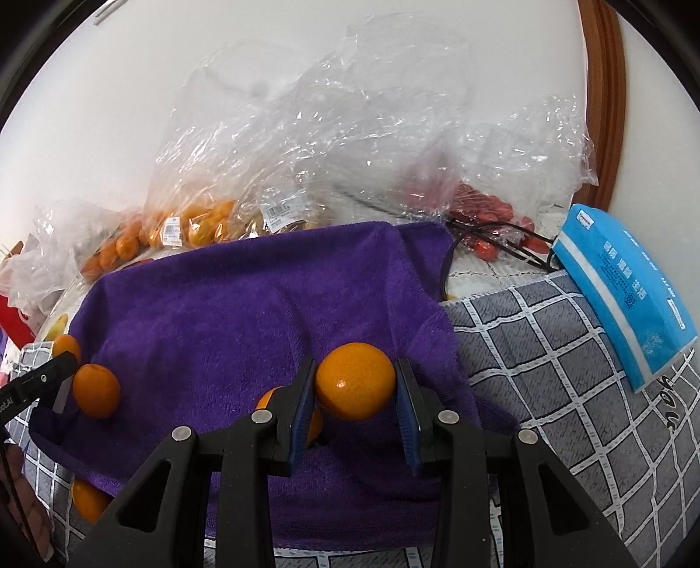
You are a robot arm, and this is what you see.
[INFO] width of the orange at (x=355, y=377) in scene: 3.3 cm
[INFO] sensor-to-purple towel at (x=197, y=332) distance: 18.5 cm
